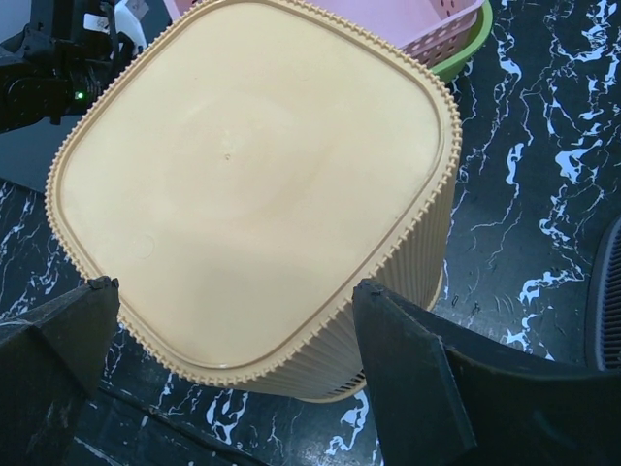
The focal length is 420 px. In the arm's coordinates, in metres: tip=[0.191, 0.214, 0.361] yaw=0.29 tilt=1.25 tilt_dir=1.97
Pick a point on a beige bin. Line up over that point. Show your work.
Beige bin: at (254, 169)
Where the gripper would land: (272, 311)
Error right in the picture ≈ -0.007 m
Error up in the picture ≈ 0.075 m
Picture right, in the arm's axes = (cos(yaw), sin(yaw)) = (cos(0.29), sin(0.29)) = (0.958, 0.286)
Picture up, in the arm's axes = (-sin(yaw), cos(yaw)) = (-0.286, 0.958)
Move = error right * picture right + error up * picture up = -0.007 * (0.958, 0.286) + 0.075 * (-0.286, 0.958) = (-0.028, 0.070) m
New position = tip + move = (0.191, 0.214) + (-0.028, 0.070) = (0.163, 0.284) m
Length of the move = sqrt((-0.028)^2 + 0.070^2) = 0.075 m
Lined up before the move (within 0.02 m)? 0.075 >= 0.02, so no
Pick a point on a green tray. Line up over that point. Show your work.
Green tray: at (448, 68)
Where the gripper would land: (272, 311)
Error right in the picture ≈ 0.142 m
Error up in the picture ≈ 0.283 m
Picture right, in the arm's axes = (cos(yaw), sin(yaw)) = (cos(0.29), sin(0.29)) = (0.958, 0.286)
Picture up, in the arm's axes = (-sin(yaw), cos(yaw)) = (-0.286, 0.958)
Move = error right * picture right + error up * picture up = 0.142 * (0.958, 0.286) + 0.283 * (-0.286, 0.958) = (0.055, 0.312) m
New position = tip + move = (0.191, 0.214) + (0.055, 0.312) = (0.246, 0.526) m
Length of the move = sqrt(0.055^2 + 0.312^2) = 0.317 m
Lined up before the move (within 0.02 m)? 0.317 >= 0.02, so no
